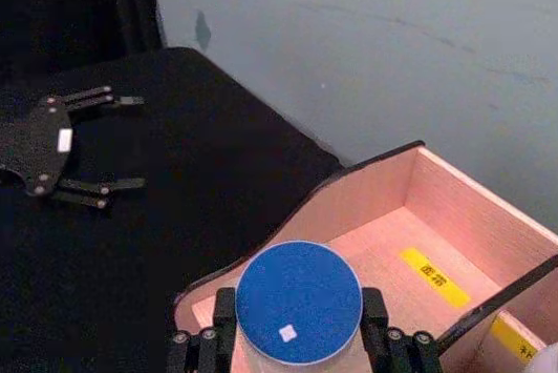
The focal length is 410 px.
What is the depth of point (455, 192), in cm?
26.3
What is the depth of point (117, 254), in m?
0.39
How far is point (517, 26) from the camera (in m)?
0.27
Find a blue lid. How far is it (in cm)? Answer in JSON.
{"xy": [299, 292], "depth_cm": 15.3}
